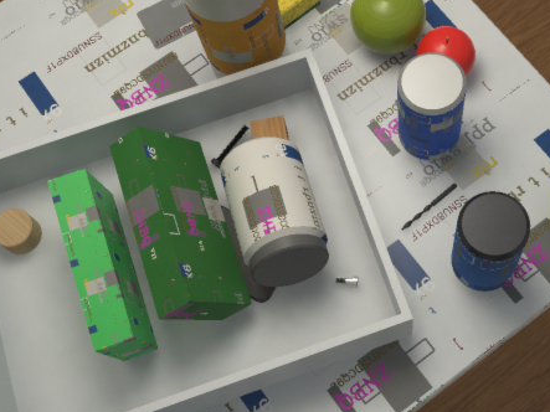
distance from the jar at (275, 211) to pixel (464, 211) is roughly 177 mm
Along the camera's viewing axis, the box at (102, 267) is 891 mm out.
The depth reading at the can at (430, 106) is 879 mm.
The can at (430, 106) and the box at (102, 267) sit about 340 mm from each other.
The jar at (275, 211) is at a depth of 888 mm.
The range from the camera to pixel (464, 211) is 841 mm.
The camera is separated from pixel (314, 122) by 1019 mm.
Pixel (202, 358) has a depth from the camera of 950 mm.
